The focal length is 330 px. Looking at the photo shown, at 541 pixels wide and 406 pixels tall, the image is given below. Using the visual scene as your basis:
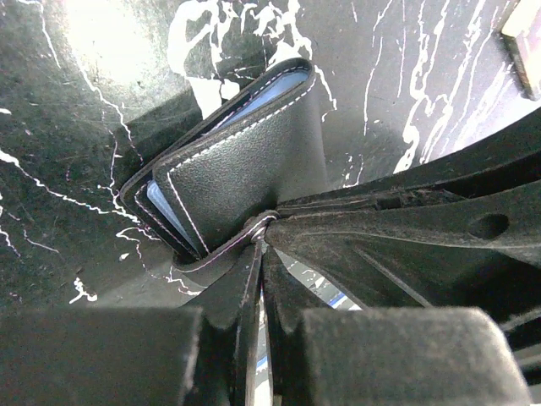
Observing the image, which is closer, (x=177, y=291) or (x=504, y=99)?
(x=177, y=291)

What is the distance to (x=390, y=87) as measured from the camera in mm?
180

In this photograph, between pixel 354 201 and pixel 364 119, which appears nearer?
pixel 354 201

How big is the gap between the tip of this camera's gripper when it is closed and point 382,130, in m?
0.111

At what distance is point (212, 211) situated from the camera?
119mm

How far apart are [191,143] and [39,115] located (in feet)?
0.129

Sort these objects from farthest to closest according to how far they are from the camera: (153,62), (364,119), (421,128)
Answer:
(421,128) → (364,119) → (153,62)

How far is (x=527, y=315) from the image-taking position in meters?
0.094

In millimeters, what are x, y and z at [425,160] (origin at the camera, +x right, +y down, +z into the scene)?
(136, -38, 277)

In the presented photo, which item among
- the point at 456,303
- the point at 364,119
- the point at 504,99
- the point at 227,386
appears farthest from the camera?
the point at 504,99

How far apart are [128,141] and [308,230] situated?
68 mm

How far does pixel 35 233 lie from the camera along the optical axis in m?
0.099

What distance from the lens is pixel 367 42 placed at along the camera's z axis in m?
0.147

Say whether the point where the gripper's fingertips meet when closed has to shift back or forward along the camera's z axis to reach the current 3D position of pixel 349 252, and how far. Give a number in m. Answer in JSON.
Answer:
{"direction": "back", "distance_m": 0.027}

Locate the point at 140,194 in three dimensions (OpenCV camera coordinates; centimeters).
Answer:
(-4.2, -0.3, 11.1)

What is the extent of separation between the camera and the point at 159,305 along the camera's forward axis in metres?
0.157

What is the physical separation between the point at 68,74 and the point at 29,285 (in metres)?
0.070

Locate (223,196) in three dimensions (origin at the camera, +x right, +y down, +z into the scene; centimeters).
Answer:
(-1.5, -0.3, 11.9)

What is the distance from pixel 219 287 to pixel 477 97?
28.6 centimetres

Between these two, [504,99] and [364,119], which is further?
[504,99]

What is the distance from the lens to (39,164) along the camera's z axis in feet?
0.293

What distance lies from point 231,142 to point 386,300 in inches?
3.34

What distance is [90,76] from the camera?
0.085 m

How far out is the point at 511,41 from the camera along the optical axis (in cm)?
23.8

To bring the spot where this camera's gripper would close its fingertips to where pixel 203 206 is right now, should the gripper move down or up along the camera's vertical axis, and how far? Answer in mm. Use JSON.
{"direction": "up", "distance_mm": 18}

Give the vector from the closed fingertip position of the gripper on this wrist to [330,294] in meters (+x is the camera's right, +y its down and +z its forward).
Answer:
(0.065, 0.067, 0.168)
